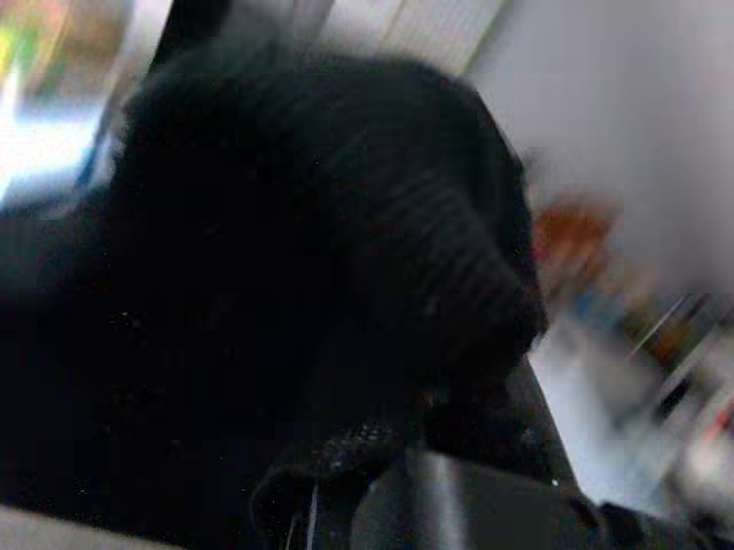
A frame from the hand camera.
Tell me how far into the scene the surface at [387, 242] sits, measured from the camera. (Unit: cm) Return JSON.
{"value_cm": 7.9}
Looking at this photo, what's the depth of the surface at [362, 473], in cm? Return JSON.
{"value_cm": 6.3}
how far is the surface at [387, 242] from the surface at [452, 515] in real life
(Unit: cm) Return JSON.
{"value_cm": 4.4}
The surface at [376, 256] is how far from the camera, in cm? Return JSON.
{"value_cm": 8.1}
